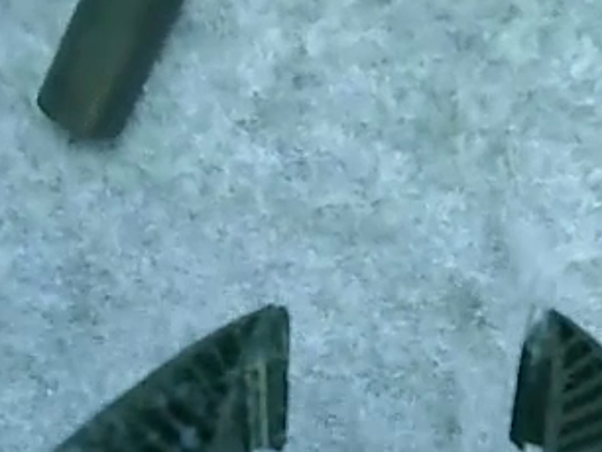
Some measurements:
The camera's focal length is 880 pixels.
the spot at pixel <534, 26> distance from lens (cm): 17.3
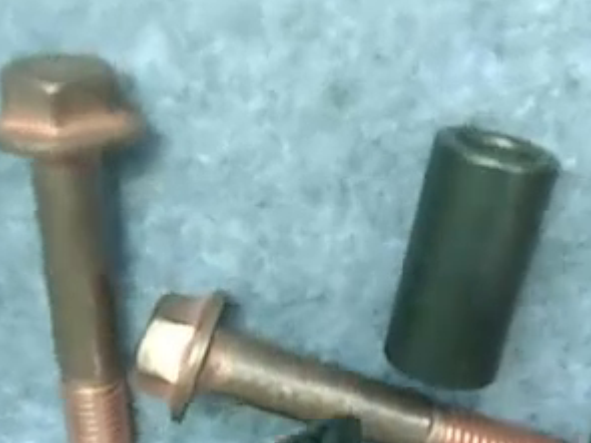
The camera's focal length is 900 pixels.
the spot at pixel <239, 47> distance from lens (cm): 13.3
